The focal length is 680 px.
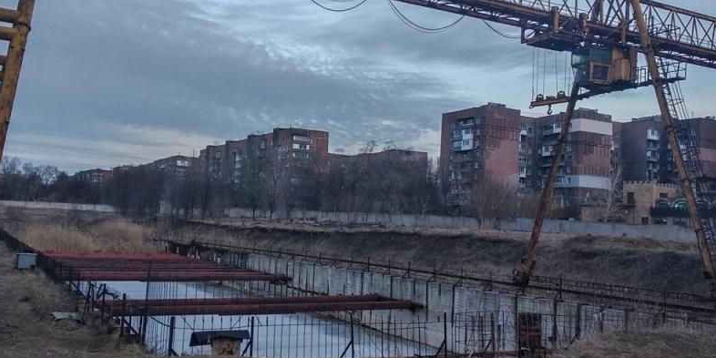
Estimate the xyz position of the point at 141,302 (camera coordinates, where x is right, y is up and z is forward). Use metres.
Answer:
(-6.02, -3.45, 18.89)

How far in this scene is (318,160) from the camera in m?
78.8

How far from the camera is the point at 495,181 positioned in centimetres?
5343

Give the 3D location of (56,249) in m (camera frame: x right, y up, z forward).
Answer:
(-18.06, -4.21, 40.76)

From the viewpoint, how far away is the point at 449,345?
77.3ft

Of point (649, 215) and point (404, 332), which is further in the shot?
point (649, 215)

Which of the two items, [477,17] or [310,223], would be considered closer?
[477,17]

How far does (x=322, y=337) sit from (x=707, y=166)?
121 feet

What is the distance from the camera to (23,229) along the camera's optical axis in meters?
55.7

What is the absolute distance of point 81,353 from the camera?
33.6ft

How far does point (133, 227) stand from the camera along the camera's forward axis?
163 ft

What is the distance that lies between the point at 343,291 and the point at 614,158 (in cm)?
4280

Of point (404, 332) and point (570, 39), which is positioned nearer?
point (570, 39)

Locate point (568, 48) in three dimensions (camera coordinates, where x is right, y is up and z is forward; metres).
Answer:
(6.41, 3.96, 20.54)

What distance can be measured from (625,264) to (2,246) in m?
38.6

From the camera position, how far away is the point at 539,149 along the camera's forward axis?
68841 millimetres

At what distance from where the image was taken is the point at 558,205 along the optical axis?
192ft

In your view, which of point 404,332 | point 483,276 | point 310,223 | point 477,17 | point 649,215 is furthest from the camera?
point 310,223

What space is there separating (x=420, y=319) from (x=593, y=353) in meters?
16.3

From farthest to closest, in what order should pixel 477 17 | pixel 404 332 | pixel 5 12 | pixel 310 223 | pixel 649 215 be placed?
pixel 310 223 → pixel 649 215 → pixel 404 332 → pixel 477 17 → pixel 5 12

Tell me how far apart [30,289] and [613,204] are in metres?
40.8

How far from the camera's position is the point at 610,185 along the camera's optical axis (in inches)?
1892

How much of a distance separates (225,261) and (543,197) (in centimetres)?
2564
